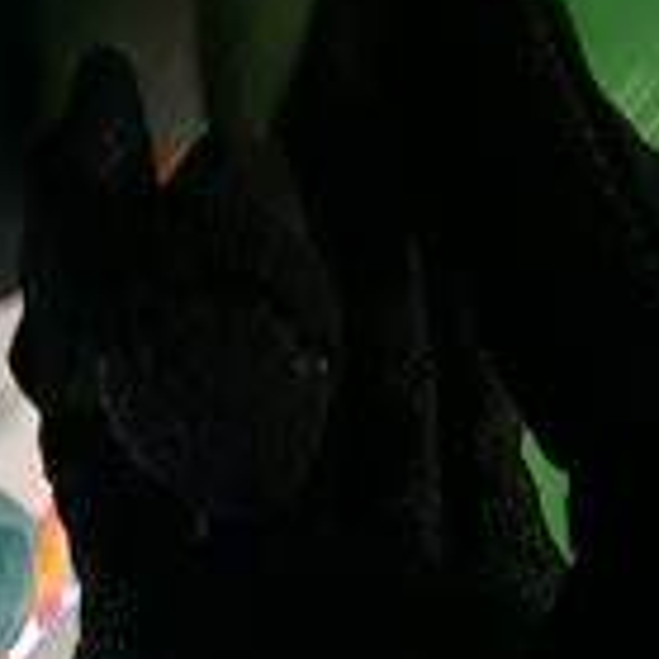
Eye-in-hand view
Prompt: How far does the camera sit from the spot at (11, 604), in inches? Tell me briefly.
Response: The spot at (11, 604) lies at roughly 5.4 in from the camera.

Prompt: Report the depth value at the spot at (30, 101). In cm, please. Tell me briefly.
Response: The spot at (30, 101) lies at roughly 8.1 cm from the camera.

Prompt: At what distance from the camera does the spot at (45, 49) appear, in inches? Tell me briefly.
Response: From where the picture was taken, the spot at (45, 49) is about 3.0 in away.

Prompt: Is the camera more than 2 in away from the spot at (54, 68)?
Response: yep

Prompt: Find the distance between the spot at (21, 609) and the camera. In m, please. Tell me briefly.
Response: Seen from the camera, the spot at (21, 609) lies at a depth of 0.141 m.

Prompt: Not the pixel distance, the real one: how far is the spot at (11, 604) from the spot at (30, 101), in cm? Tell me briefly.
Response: The 3D distance between the spot at (11, 604) and the spot at (30, 101) comes to 8.9 cm.

